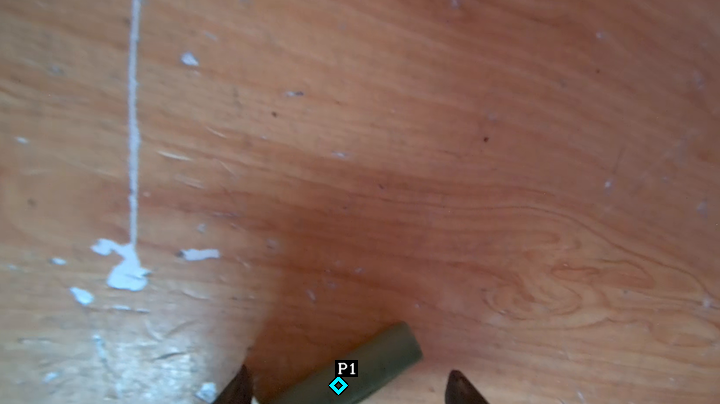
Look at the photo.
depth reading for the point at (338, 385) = 4in
